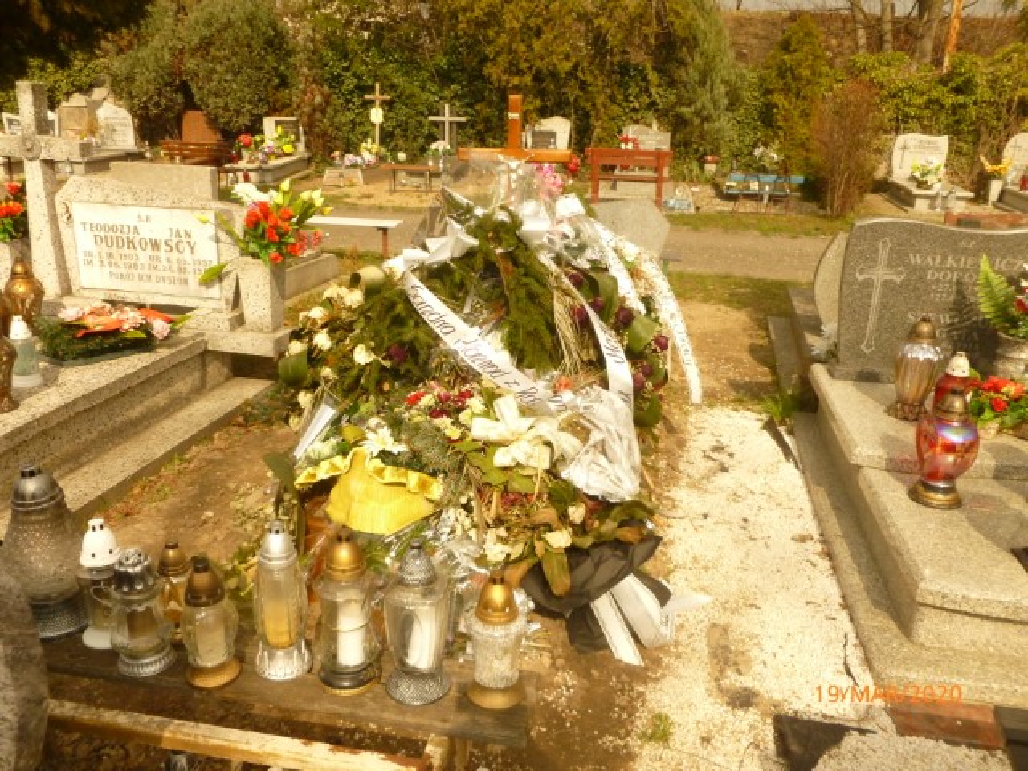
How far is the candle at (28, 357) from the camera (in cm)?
292.0
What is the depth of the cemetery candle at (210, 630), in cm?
147.8
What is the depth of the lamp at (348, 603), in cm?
146.6
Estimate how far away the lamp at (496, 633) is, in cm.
144.7
